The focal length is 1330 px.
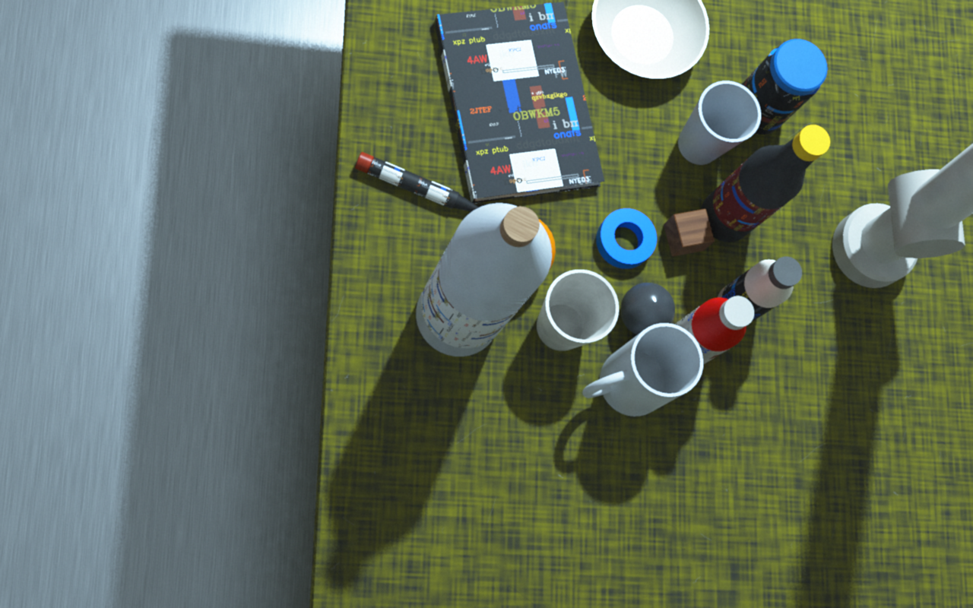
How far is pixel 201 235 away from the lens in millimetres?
2043

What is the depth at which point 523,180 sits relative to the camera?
4.632 feet

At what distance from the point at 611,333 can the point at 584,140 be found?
0.211m

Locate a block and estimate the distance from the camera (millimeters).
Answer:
[689, 232], 1411 millimeters

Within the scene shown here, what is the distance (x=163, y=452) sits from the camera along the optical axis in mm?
1953

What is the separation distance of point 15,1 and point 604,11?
3.484 ft

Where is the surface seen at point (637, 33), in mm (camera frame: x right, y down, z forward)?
(169, -304, 1496)

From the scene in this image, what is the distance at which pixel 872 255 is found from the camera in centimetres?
144.0

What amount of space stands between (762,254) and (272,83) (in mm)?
971

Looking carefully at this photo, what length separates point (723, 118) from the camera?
1.454 m

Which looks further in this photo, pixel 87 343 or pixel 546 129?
pixel 87 343

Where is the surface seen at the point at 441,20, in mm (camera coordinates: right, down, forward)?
(-49, -306, 1440)

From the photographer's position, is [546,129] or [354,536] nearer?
[354,536]

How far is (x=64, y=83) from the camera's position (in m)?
2.062

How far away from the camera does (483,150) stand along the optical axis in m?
1.412

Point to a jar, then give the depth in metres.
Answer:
(786, 82), 1.379 metres

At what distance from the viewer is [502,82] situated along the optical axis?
143.5 centimetres

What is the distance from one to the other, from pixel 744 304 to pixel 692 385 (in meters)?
0.093

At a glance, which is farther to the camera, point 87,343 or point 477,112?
point 87,343
